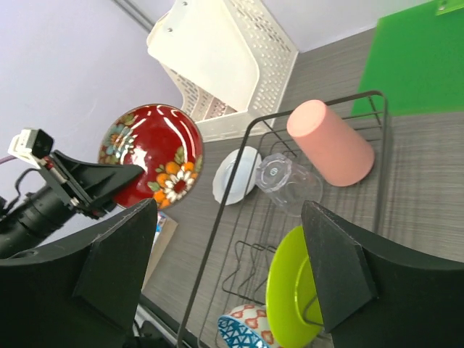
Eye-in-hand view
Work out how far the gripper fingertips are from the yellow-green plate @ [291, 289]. 8.3 inches.
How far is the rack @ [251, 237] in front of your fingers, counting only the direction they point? 7.0 inches.
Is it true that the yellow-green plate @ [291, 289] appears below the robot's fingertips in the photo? Yes.
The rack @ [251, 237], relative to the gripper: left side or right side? Right.
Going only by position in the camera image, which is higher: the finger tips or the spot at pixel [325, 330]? The finger tips.
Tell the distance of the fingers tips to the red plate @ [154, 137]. 11.4 inches.
